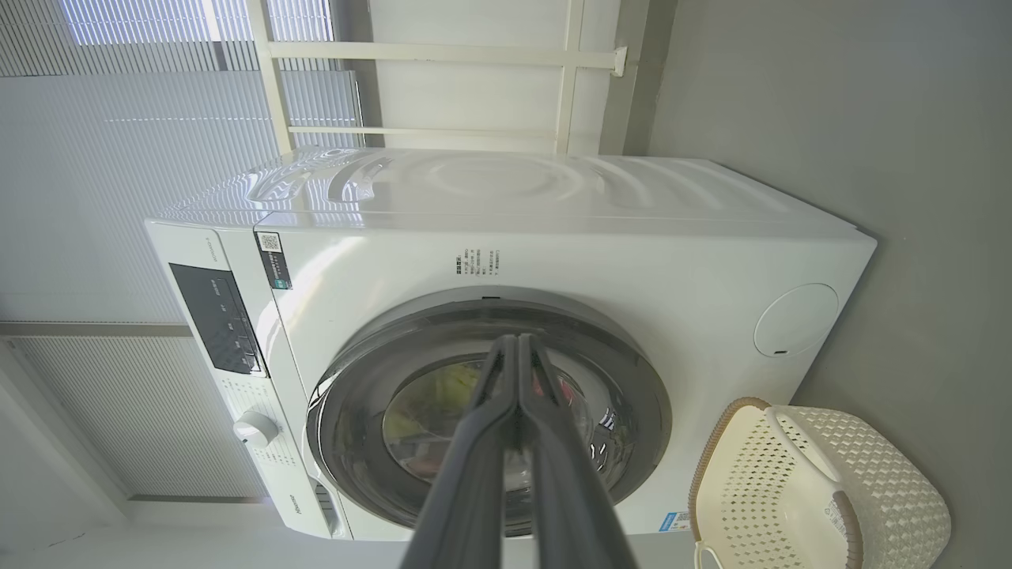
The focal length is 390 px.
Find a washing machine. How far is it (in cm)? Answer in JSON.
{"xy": [360, 259], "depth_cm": 38.7}
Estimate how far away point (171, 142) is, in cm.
108.6
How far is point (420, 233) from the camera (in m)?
0.375
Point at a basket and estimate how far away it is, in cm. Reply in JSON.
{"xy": [781, 500], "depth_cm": 50.0}
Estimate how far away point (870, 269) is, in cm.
42.9
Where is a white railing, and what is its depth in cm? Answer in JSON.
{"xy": [567, 58], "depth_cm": 95.8}
